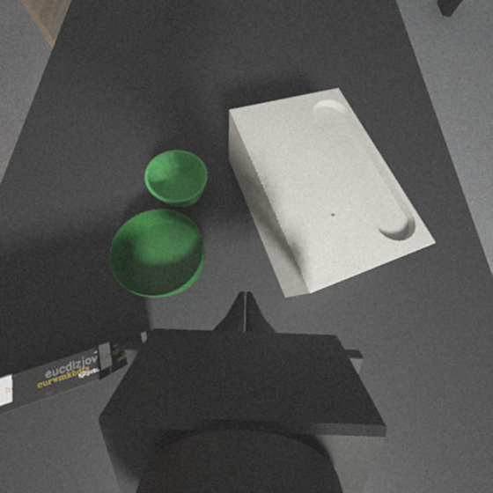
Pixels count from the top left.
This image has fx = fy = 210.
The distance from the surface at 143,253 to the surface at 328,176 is 22 centimetres.
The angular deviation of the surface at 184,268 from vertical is 90 deg.
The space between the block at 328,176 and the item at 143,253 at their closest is 7 centimetres.
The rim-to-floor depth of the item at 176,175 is 3 centimetres.
